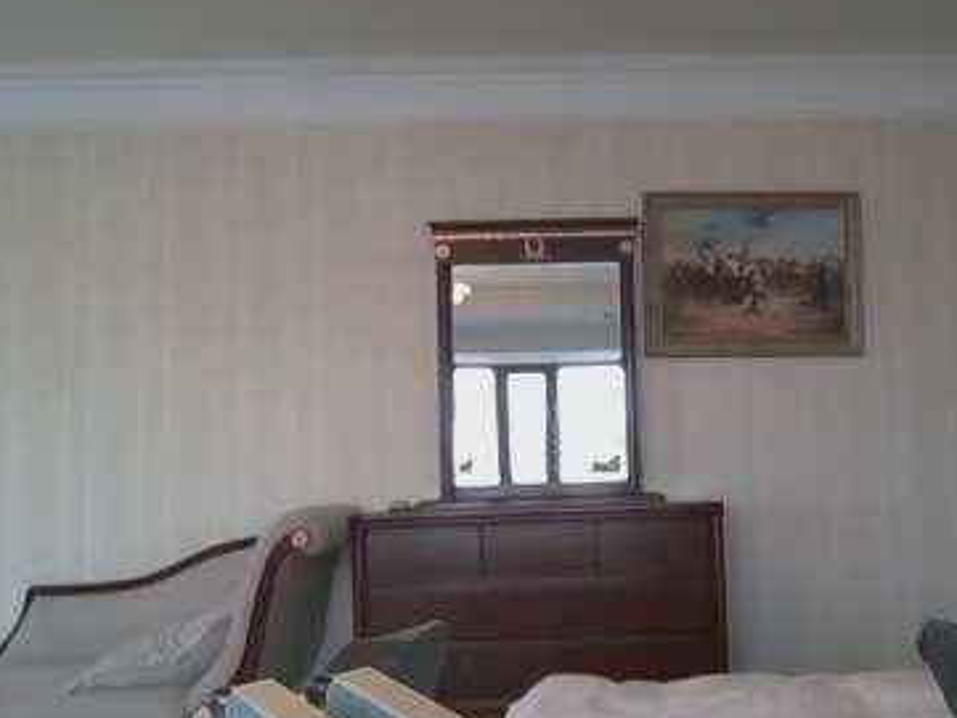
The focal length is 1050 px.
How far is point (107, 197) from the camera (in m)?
3.707
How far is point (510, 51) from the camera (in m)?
3.701
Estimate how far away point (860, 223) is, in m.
3.856
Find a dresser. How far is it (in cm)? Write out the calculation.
Position in the image: (552, 586)
Endpoints: (357, 615), (725, 602)
Apparent size = √((725 - 357)² + (615 - 602)²) = 368 px
Physical size ≈ 113.0 cm
Depth = focal length × physical size / apparent size = 1050 × 113.0 / 368 = 322.4 cm
